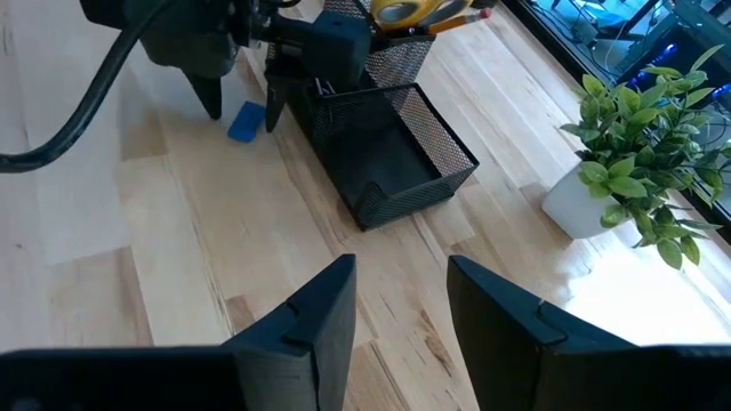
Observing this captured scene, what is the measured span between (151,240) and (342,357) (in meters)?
0.22

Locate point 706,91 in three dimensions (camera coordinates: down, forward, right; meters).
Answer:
(-0.095, 0.301, 0.276)

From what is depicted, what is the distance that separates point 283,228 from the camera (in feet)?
0.94

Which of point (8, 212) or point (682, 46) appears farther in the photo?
point (682, 46)

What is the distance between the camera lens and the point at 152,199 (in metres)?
0.26

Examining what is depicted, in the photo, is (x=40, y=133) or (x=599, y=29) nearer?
(x=40, y=133)

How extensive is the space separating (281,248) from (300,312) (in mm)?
214

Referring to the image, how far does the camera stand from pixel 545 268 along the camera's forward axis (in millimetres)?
351

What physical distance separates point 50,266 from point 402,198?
0.766 ft

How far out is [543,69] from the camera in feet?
1.88

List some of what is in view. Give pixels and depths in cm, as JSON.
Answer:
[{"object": "orange pencil", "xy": [457, 19], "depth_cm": 28.4}]

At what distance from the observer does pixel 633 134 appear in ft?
0.98

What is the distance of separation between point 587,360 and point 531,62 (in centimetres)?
61.7

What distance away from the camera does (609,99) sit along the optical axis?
30.4 cm

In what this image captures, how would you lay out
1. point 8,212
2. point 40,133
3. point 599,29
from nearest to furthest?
point 8,212, point 40,133, point 599,29

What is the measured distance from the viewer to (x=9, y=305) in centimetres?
20.5

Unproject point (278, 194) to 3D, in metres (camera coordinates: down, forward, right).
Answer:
(-0.010, 0.300, -0.076)

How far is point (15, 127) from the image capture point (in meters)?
0.26
